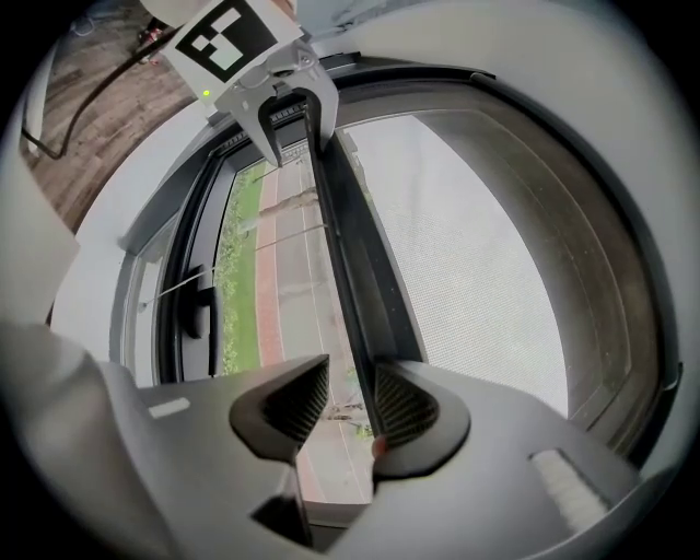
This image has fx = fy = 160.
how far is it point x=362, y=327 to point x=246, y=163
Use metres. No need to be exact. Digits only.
0.47

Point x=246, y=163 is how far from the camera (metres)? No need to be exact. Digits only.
0.33

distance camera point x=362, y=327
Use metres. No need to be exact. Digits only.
0.10

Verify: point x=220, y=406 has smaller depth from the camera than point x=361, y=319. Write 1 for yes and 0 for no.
1

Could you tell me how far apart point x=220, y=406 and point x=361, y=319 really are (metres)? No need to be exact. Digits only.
0.08

